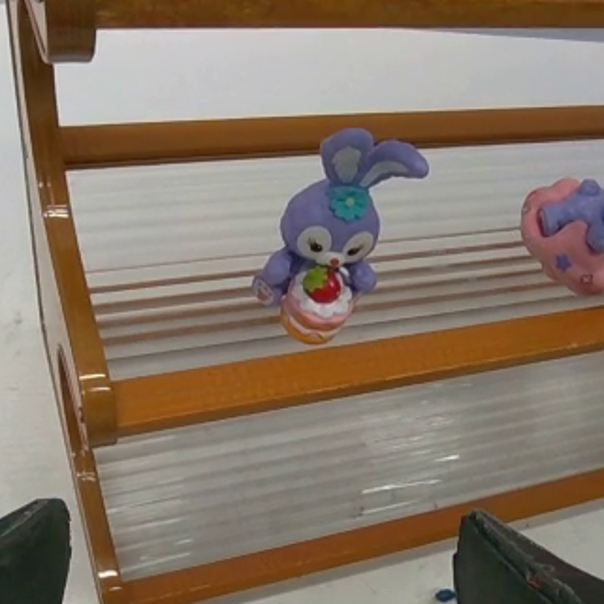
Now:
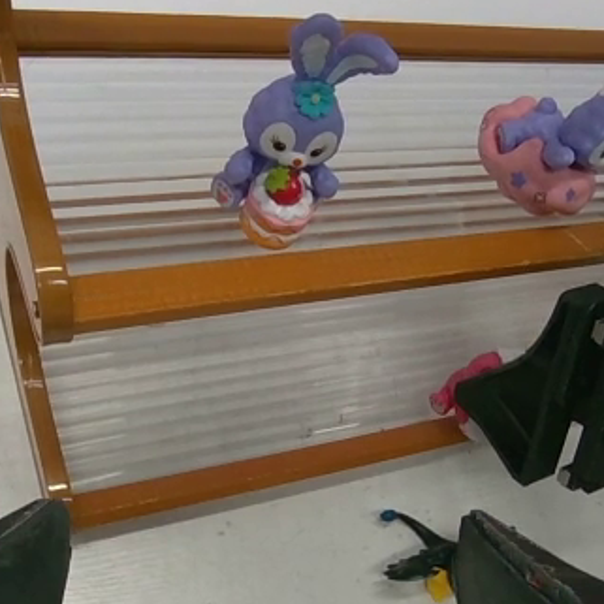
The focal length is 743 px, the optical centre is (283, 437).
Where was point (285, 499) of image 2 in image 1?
[337, 581]
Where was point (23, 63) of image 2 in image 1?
[72, 177]
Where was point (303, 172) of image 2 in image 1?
[342, 269]
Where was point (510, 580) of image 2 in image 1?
on the gripper
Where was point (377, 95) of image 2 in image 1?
[417, 182]
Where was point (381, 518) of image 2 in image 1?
[436, 598]
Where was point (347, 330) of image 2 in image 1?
[397, 405]
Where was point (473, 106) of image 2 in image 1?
[515, 186]
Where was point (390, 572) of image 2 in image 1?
out of view
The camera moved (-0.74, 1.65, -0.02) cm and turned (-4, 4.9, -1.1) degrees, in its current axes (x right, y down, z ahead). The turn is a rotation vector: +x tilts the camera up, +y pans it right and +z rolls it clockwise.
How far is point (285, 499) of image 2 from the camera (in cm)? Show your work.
In image 1: (337, 581)
Lens distortion: small
Corrected for the turn = (337, 581) rotated by (4, -4.9, 1.1) degrees = (271, 528)
Shift in y = 528 - 499 = 29 px
Pixels from centre = 528 - 437 = 91 px
Depth = (focal length × move down - pixels from centre × move ahead) / shift = (743 × 1.65 - 91 × (-0.02)) / 29 = (1225.95 - (-1.82)) / 29 = 1227.77 / 29 = 42.3 cm
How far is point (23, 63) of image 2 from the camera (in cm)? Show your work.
In image 1: (72, 177)
Lens distortion: small
Corrected for the turn = (72, 177) rotated by (4, -4.9, 1.1) degrees = (0, 104)
Shift in y = 104 - 63 = 41 px
Pixels from centre = 104 - 437 = -333 px
Depth = (focal length × move down - pixels from centre × move ahead) / shift = (743 × 1.65 - (-333) × (-0.02)) / 41 = (1225.95 - 6.66) / 41 = 1219.29 / 41 = 29.7 cm
